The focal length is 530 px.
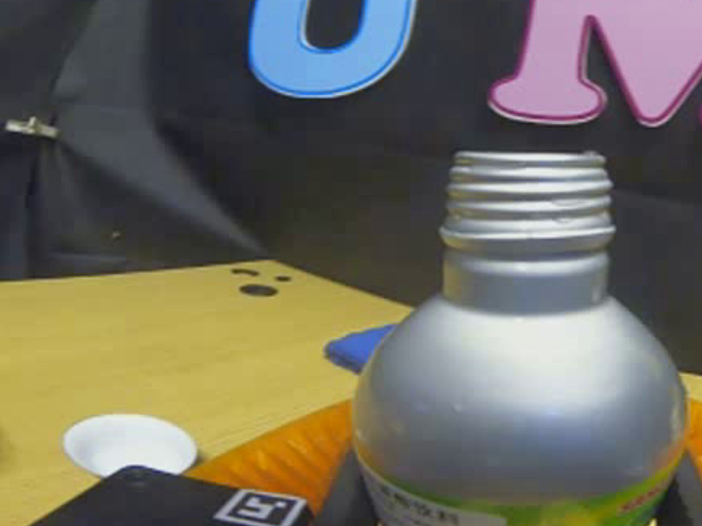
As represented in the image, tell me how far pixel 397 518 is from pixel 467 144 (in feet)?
1.80

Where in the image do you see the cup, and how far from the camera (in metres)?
(128,444), 0.342 metres

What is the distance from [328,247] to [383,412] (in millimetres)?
704

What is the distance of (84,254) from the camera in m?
0.94

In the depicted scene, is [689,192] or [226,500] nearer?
[226,500]

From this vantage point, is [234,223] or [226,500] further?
[234,223]

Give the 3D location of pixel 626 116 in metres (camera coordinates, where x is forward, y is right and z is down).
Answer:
(0.440, 0.258, -0.162)

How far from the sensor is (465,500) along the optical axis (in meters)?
0.08

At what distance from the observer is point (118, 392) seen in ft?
1.41

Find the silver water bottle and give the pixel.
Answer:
(522, 389)

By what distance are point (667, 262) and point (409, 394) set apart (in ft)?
1.52

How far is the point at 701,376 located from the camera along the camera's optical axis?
45.8 cm

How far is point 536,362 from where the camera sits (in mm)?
84

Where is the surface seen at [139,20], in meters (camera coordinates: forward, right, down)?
(0.788, -0.404, -0.458)

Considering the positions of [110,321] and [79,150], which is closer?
[110,321]

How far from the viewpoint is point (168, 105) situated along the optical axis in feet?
2.68

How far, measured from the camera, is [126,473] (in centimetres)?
9.4

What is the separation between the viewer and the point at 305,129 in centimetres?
75.4

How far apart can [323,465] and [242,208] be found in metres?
0.76
